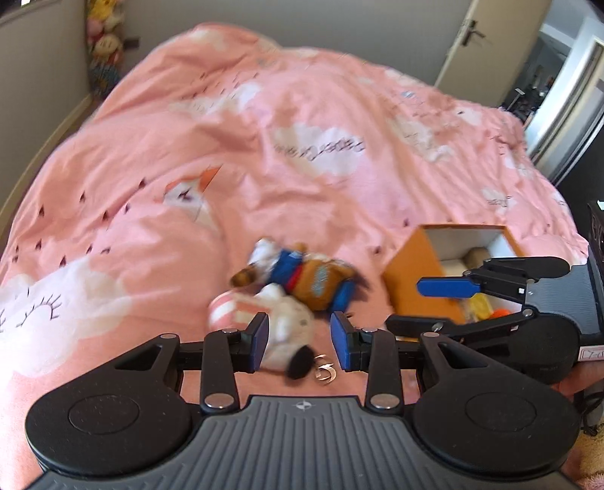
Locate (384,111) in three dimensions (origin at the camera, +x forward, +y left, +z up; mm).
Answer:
(621, -204, 348)

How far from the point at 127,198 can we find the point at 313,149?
1.083 feet

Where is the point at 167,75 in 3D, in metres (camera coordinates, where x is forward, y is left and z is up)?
(0.516, 0.315, 0.414)

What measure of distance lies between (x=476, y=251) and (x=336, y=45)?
180.6 centimetres

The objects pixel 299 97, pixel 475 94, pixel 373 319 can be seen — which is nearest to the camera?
pixel 373 319

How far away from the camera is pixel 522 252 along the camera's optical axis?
0.355m

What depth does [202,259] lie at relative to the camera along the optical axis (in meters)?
0.282

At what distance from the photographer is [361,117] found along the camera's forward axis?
20.49 inches

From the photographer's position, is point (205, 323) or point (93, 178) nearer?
point (205, 323)

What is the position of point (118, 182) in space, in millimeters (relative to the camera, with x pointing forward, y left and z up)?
(332, 259, 97)

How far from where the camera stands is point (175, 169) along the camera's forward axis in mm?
355

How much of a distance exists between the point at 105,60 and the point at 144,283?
187.2 cm

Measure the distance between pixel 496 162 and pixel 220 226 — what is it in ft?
2.963

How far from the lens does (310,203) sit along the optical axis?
429mm

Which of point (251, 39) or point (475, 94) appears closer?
point (251, 39)

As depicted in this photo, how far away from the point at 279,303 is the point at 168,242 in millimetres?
128

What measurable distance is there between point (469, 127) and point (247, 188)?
0.960 m

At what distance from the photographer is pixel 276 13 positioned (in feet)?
4.321

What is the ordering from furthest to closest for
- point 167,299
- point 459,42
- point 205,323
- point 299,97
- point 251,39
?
1. point 459,42
2. point 251,39
3. point 299,97
4. point 205,323
5. point 167,299

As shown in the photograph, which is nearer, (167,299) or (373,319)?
(167,299)

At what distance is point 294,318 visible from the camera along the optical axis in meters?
0.266

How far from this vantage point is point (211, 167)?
1.241 ft

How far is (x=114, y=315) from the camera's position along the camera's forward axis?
178 mm
